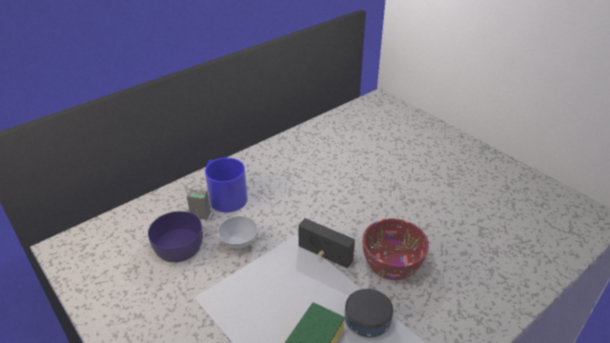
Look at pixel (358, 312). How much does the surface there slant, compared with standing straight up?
90°
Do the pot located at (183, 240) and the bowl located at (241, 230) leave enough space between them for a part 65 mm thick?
no
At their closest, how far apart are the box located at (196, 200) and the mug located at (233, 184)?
12 mm
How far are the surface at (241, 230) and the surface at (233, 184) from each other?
100 mm
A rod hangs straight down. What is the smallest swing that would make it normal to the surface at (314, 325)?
0°
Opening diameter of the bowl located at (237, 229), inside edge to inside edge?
78 mm
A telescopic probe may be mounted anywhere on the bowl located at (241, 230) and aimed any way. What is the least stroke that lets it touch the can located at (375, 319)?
231 mm
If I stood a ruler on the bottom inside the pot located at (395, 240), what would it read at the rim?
48 mm
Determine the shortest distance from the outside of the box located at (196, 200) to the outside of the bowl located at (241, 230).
62 mm
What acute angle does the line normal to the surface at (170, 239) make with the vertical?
0°
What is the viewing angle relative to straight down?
52°
